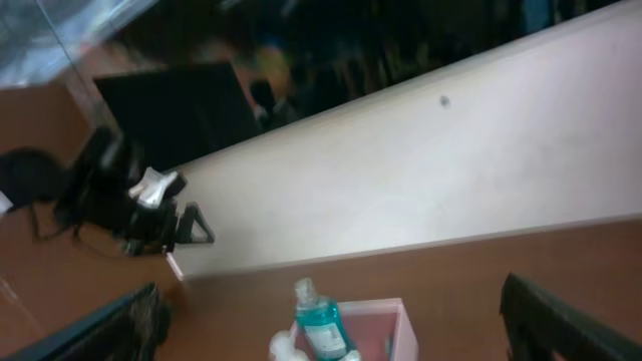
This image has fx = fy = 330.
Estimate the distance between the camera and the bottle located at (319, 326). (Unit: millimetres)
=> 533 millimetres.
Estimate the distance between the camera and the point at (230, 327). (Unit: millimetres)
=> 793 millimetres.
Estimate the distance between the camera and the point at (486, 333). (Unit: millimetres)
=> 519 millimetres.
Estimate the distance between the camera and the point at (187, 51). (Unit: millimetres)
=> 1006 millimetres.
